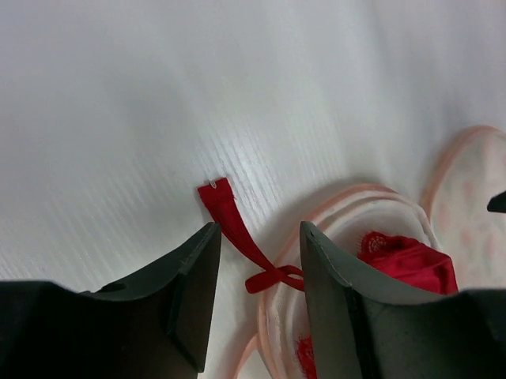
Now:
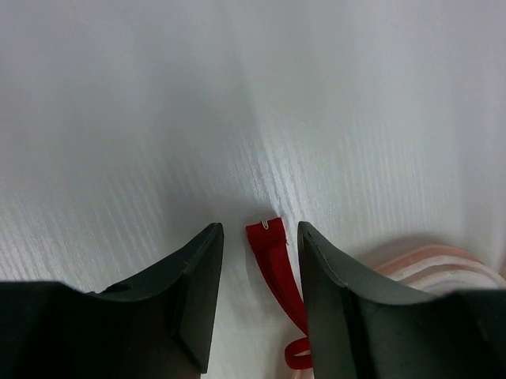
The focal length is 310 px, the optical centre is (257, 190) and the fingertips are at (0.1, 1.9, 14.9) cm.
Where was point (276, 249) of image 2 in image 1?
[225, 203]
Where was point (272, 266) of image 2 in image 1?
[224, 218]
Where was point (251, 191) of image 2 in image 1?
[197, 159]
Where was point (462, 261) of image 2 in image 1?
[382, 193]
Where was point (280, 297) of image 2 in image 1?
[234, 241]
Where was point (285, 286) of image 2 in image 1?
[238, 232]
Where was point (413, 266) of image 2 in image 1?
[342, 202]
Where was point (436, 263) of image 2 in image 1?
[360, 197]
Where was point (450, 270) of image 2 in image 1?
[371, 201]
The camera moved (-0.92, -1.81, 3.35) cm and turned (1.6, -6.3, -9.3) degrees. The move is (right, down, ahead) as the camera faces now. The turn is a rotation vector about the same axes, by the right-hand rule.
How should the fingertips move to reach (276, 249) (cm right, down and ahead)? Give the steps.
In image 1: (225, 203)
Lens distortion: small
Corrected for the turn = (225, 203) rotated by (-1.6, 6.3, 9.3) degrees = (257, 209)
Shift in y = 209 - 249 = -40 px
Pixels from centre = 209 - 190 = 19 px
Depth = (focal length * move down - pixels from centre * move ahead) / shift = (310 * (-1.81) - 19 * 3.35) / (-40) = (-561.1 - 63.65) / (-40) = -624.75 / (-40) = 15.6 cm
Right of the camera = (x - centre x) * depth / focal length = (276 - 257) * 15.6 / 310 = 1.0 cm
Down from the camera = (y - centre y) * depth / focal length = (249 - 190) * 15.6 / 310 = 3.0 cm
Offset = (right, down, depth) - fingertips = (1.0, 3.0, 15.6) - (0.1, 1.9, 14.9) = (0.9, 1.1, 0.7) cm
Between the fingers? maybe
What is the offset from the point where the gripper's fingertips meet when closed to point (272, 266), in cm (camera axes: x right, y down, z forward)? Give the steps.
In image 1: (224, 218)
Lens distortion: small
Corrected for the turn = (224, 218) rotated by (-1.6, 6.3, 9.3) degrees = (253, 224)
Shift in y = 224 - 266 = -42 px
Pixels from centre = 224 - 190 = 34 px
Depth = (focal length * move down - pixels from centre * move ahead) / shift = (310 * (-1.81) - 34 * 3.35) / (-42) = (-561.1 - 113.9) / (-42) = -675 / (-42) = 16.1 cm
Right of the camera = (x - centre x) * depth / focal length = (272 - 257) * 16.1 / 310 = 0.8 cm
Down from the camera = (y - centre y) * depth / focal length = (266 - 190) * 16.1 / 310 = 3.9 cm
Offset = (right, down, depth) - fingertips = (0.8, 3.9, 16.1) - (0.1, 1.9, 14.9) = (0.7, 2.0, 1.2) cm
Between the fingers? no
